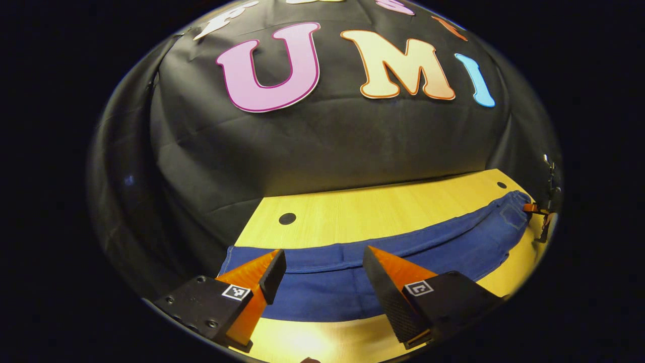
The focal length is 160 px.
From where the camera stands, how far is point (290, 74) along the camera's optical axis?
312 mm

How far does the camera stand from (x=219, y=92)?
1.064 feet

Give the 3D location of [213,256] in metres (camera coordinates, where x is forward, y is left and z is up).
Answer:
(0.623, 0.564, -0.426)

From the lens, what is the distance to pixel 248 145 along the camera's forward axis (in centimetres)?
43.6

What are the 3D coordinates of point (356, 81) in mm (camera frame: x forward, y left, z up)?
(327, -88, 298)

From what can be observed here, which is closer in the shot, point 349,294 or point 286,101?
point 349,294

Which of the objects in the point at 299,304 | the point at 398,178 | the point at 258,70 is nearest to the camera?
the point at 299,304

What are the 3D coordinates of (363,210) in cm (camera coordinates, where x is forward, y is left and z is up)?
(45.1, -12.0, -8.4)

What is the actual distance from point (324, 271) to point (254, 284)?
251 mm

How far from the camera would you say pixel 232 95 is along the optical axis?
332 mm

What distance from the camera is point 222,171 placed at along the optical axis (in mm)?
487

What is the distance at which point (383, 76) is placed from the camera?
1.025 feet

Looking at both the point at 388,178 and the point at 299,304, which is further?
the point at 388,178

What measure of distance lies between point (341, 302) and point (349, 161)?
40.9 cm

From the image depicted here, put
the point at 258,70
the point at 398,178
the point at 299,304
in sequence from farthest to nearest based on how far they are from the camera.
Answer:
1. the point at 398,178
2. the point at 258,70
3. the point at 299,304

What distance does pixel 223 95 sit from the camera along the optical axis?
333mm

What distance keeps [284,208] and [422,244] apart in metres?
0.424

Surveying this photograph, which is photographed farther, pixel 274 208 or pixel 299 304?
pixel 274 208

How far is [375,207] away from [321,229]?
0.554 ft

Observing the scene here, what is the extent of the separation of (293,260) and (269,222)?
189 millimetres

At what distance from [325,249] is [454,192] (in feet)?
1.545

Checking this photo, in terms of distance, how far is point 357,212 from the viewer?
17.63 inches

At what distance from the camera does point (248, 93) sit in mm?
334
